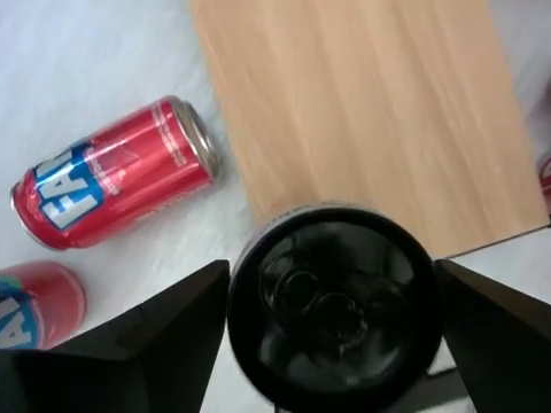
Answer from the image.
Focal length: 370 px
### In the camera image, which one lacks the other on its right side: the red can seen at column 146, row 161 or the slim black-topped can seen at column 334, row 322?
The slim black-topped can

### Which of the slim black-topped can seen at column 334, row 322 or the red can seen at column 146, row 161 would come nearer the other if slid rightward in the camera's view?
The red can

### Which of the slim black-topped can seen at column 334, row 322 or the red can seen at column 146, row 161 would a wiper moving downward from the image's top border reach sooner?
The red can

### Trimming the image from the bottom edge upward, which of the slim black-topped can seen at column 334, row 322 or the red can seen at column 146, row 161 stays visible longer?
The red can

